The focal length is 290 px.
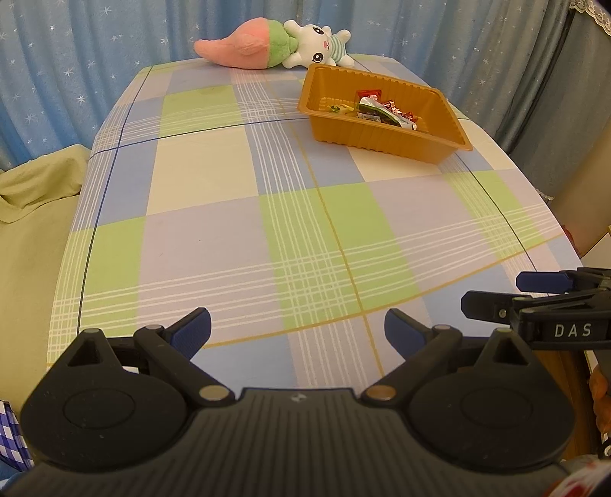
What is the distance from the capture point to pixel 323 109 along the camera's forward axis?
48.5 cm

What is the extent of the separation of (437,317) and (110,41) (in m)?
1.033

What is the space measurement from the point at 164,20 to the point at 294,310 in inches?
33.52

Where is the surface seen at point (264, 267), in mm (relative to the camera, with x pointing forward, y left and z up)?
(295, 35, -25)

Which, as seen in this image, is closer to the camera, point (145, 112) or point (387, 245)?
point (387, 245)

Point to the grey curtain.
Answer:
(554, 88)

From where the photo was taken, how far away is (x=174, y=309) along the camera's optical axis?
0.258m

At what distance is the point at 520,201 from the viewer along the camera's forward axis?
1.310ft

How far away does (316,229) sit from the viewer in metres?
0.329

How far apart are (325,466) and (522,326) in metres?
0.131

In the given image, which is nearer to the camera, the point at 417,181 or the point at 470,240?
the point at 470,240

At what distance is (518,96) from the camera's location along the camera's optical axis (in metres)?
0.963

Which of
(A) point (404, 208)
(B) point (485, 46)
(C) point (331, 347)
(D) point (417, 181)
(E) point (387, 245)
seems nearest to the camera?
(C) point (331, 347)

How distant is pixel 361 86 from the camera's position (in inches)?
19.30

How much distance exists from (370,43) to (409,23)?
0.720 feet

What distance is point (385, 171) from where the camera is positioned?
40.1cm

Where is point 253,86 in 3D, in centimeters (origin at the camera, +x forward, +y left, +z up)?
(53.6, 9.6, 33.0)

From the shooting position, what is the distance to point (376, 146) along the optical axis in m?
0.413
